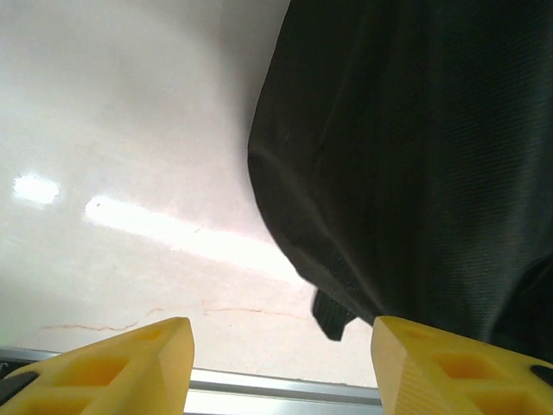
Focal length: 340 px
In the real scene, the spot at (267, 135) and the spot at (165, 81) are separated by 5.5 centimetres, point to point.
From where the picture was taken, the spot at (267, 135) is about 16.3 centimetres away.
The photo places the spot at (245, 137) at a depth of 18.4 centimetres.
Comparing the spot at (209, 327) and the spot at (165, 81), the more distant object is the spot at (209, 327).
